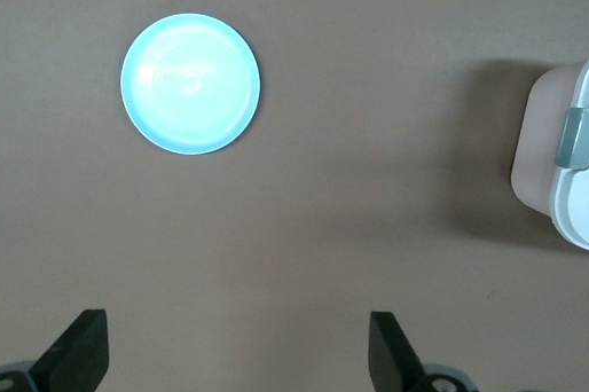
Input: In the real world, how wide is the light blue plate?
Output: I'd put it at 0.186 m.
